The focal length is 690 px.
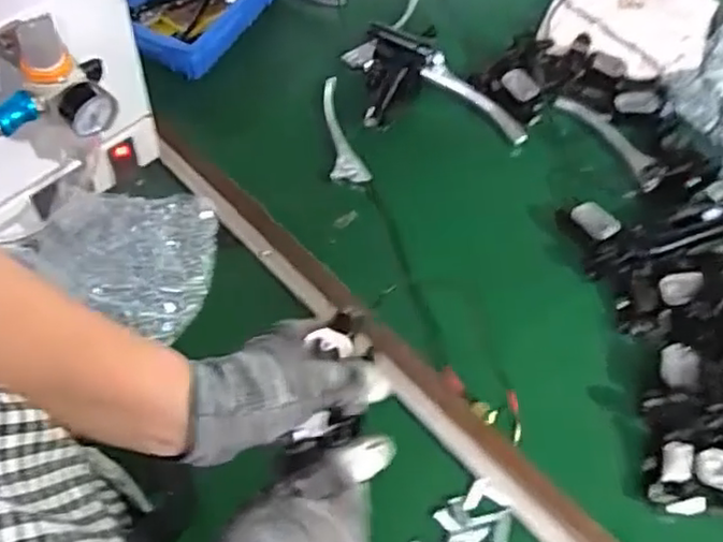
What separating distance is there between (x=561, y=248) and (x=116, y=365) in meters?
0.48

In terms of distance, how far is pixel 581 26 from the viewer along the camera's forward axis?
32.29 inches

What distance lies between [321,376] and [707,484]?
0.37 metres

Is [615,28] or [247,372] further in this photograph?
[615,28]

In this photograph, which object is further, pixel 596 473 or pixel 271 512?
pixel 596 473

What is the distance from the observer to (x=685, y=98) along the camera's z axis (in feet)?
2.65

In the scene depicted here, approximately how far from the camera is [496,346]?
68.6 centimetres

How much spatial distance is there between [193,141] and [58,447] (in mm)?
498

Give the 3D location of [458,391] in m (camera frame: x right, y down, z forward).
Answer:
(0.080, 0.101, 0.638)

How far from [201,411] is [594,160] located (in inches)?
21.87

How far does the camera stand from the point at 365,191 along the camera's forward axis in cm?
73.3

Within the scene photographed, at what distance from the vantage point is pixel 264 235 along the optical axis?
0.70 meters

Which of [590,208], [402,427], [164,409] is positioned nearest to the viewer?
[164,409]

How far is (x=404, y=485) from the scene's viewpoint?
603 millimetres

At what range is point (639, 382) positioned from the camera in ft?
2.20

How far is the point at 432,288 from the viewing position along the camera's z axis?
704mm

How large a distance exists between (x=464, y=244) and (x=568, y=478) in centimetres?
22.8

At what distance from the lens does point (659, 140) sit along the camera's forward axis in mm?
779

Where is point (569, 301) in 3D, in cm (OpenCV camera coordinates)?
(19.3, 2.4, 70.0)

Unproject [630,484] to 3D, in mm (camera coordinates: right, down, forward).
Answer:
(216, 171, 632)

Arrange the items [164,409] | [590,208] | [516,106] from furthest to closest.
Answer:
[516,106] > [590,208] > [164,409]

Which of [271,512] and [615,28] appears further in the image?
[615,28]

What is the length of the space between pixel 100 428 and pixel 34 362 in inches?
2.01
